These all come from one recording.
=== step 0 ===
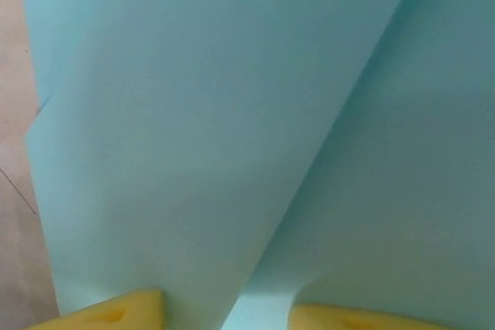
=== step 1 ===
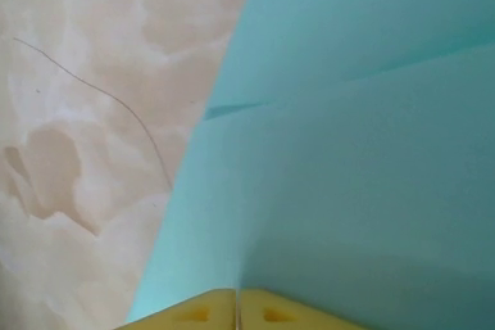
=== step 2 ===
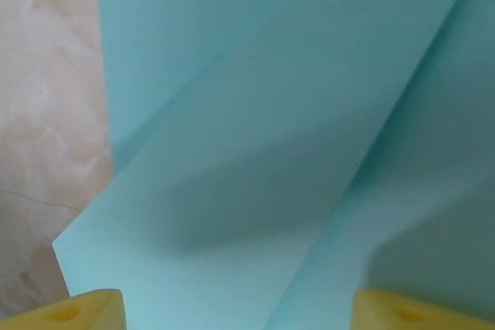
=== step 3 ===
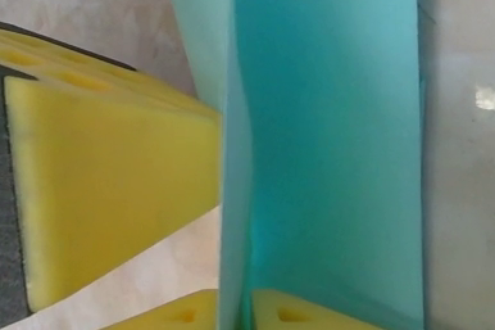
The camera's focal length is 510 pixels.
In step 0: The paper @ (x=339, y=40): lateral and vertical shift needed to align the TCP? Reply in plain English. Adjust 0.01 m right and 0.05 m up.
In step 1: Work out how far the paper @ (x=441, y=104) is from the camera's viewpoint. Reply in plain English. About 0.07 m from the camera.
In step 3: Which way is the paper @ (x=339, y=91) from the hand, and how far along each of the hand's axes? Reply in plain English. I'd say 0.02 m right, 0.04 m up and 0.02 m forward.
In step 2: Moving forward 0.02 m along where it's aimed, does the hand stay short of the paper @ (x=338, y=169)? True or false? False
